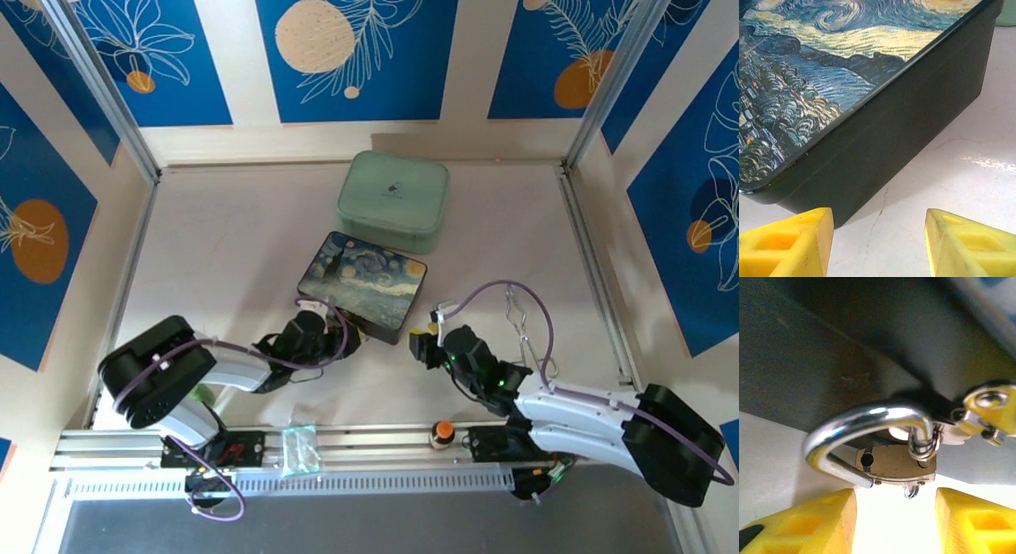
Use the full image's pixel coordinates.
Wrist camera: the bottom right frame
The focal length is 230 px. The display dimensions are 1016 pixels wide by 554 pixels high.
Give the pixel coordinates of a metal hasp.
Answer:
(1013, 412)

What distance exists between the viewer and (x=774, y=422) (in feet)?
0.30

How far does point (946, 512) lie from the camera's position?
0.07 m

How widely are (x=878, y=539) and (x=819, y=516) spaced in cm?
5.1

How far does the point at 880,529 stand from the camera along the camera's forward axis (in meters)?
0.11

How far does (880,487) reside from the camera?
115 mm

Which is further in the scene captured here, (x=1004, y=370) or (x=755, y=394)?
(x=755, y=394)

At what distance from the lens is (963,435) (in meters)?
0.07

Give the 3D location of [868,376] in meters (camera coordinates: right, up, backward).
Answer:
(-0.002, 0.009, -0.055)

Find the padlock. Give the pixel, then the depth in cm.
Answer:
(897,464), 9.5 cm

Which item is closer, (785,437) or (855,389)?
(855,389)

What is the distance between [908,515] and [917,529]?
0.01 meters

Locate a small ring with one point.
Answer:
[922, 446]

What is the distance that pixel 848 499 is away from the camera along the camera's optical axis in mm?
81

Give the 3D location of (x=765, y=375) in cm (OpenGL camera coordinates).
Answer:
(-3.0, 1.1, -6.2)

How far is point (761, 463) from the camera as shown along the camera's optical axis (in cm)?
8.5

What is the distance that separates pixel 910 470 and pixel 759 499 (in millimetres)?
57

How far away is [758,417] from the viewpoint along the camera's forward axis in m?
0.09

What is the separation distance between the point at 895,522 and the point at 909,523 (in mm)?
10
